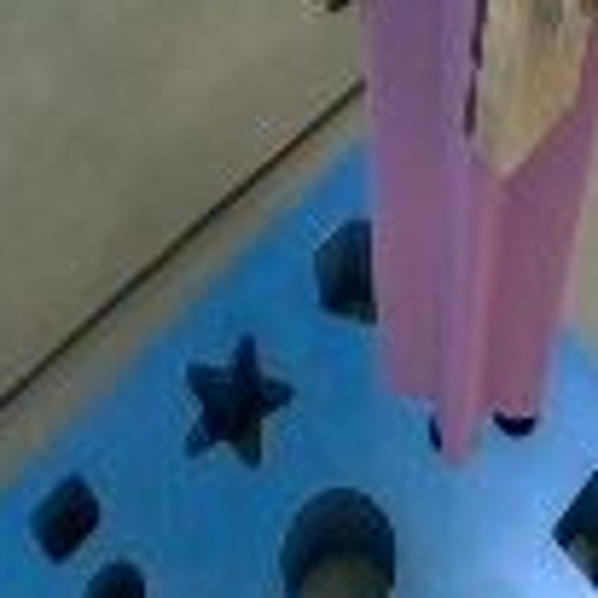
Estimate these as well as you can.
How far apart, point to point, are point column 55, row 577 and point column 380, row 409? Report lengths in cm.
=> around 13.1 cm
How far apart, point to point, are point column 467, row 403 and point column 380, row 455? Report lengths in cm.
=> around 14.7 cm
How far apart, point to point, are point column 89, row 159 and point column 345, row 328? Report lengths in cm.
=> around 14.4 cm
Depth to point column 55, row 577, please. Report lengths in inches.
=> around 13.8 in
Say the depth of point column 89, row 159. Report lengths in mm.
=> around 441 mm
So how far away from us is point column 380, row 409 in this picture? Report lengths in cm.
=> around 36.6 cm
